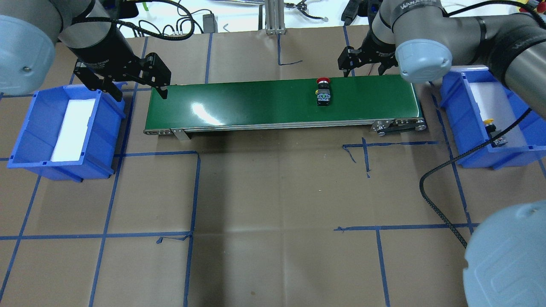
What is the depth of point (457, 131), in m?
0.852
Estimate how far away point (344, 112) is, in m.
0.841
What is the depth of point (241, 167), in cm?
86.7
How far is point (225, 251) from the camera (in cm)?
77.3
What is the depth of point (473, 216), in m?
0.775
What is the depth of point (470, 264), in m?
0.249
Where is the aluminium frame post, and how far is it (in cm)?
(274, 15), 99.5 cm
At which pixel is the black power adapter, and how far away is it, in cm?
(210, 24), 121.0 cm
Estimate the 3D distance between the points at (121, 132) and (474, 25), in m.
0.929
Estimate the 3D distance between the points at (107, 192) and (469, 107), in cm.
102.4
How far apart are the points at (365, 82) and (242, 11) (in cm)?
65.8
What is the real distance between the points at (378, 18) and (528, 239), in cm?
48.7
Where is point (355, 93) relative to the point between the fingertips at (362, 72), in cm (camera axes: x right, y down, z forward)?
0.9, 3.4, 10.1
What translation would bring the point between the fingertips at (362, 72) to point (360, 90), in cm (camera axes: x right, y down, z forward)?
2.4, 2.5, 10.2
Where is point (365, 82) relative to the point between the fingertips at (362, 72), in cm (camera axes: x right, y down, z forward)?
4.0, 0.0, 11.1
